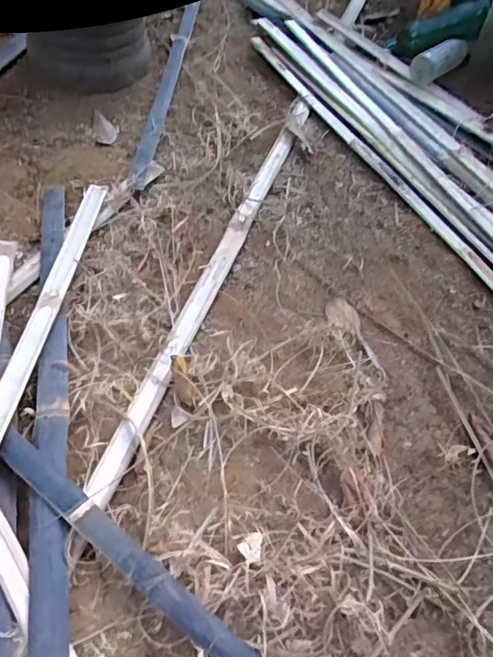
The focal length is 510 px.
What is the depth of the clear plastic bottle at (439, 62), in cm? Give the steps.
Endpoints: (410, 78), (467, 42)
Physical span ≈ 14.7 cm
Apparent span = √((467 - 410)² + (78 - 42)²) = 67 px
Depth = focal length · physical span / apparent span = 510 · 14.7 / 67 = 111.9 cm
